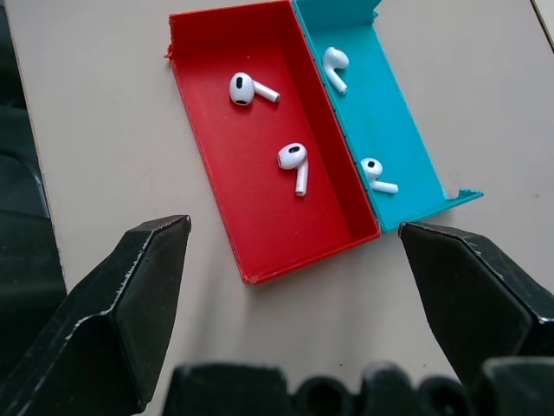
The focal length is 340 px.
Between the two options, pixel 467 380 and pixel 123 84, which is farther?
pixel 123 84

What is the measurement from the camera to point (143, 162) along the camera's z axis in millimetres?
194

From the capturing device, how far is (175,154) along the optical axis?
0.20 m

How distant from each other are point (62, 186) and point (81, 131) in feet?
0.11

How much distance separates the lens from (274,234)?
0.645 ft

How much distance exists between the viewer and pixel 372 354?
19.5 cm

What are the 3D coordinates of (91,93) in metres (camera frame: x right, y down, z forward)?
(-0.105, -0.066, 0.196)

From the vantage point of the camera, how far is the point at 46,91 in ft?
0.63

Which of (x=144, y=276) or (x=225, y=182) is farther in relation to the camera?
(x=225, y=182)

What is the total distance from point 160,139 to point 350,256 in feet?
0.43

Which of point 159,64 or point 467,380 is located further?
point 159,64

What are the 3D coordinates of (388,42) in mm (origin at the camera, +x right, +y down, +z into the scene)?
(84, -120, 249)

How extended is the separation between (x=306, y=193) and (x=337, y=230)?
0.094ft

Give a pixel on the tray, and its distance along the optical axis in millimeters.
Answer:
[260,217], 197 millimeters

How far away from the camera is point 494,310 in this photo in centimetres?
6.4

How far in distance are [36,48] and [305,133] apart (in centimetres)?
16.4

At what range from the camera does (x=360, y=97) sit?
0.758 feet

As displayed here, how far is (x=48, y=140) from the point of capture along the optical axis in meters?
0.18
